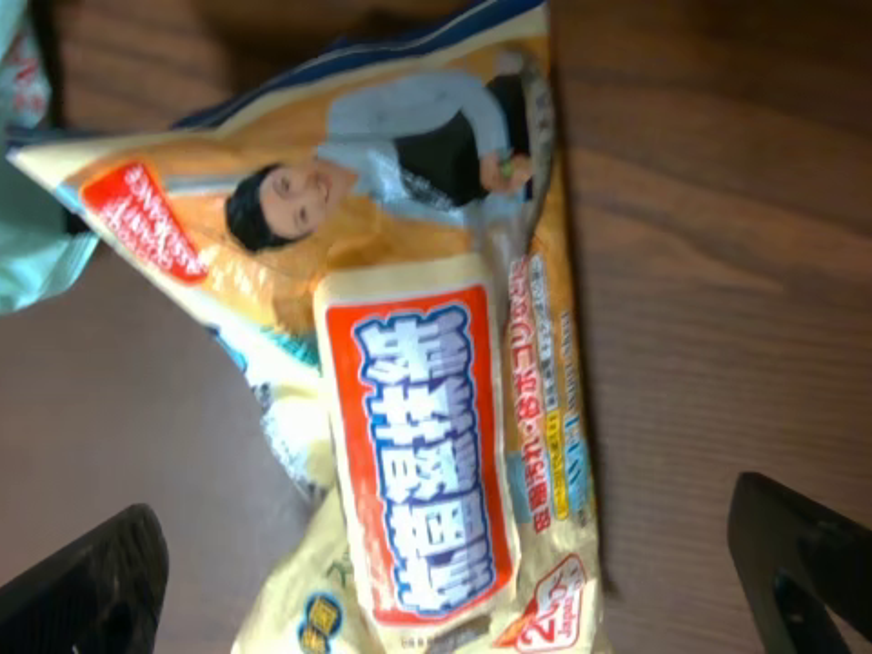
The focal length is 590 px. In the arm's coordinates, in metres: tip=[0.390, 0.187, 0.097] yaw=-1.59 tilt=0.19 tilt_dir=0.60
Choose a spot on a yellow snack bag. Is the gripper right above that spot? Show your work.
Yellow snack bag: pixel (338, 211)
Spot straight below the gripper: (450, 422)
Gap right in the picture ≈ -0.025 m
Gap up in the picture ≈ 0.048 m
Picture right, in the arm's axes = (cos(yaw), sin(yaw)) = (cos(-1.59), sin(-1.59)) = (-0.019, -1.000)
Picture up, in the arm's axes = (-sin(yaw), cos(yaw)) = (1.000, -0.019)
Move = gap right * picture right + gap up * picture up = -0.025 * (-0.019, -1.000) + 0.048 * (1.000, -0.019) = (0.048, 0.024) m
Goal = tip + move = (0.390, 0.187) + (0.048, 0.024) = (0.438, 0.211) m
Length of the move = sqrt(0.048^2 + 0.024^2) = 0.054 m
Lined up (within 0.02 m)? 0.054 >= 0.02, so no
